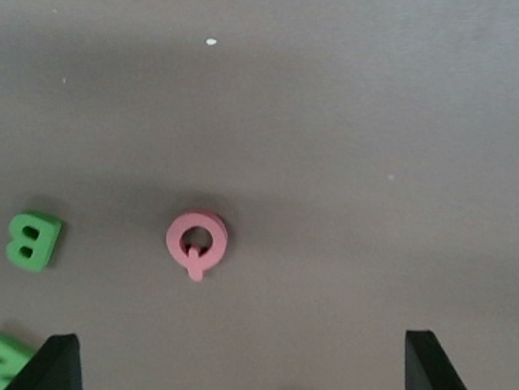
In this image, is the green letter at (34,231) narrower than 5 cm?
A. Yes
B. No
A

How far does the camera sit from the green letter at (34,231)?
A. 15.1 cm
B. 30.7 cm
B

